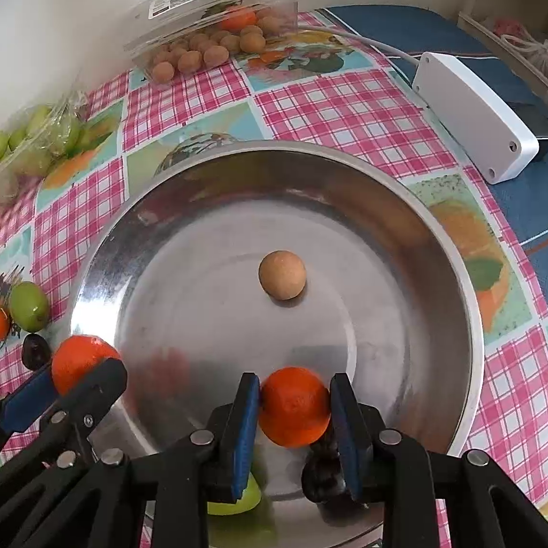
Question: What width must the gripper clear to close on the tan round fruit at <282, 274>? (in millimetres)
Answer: 25

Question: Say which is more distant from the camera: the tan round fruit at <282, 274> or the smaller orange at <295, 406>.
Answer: tan round fruit

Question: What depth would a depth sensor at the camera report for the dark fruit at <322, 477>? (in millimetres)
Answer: 131

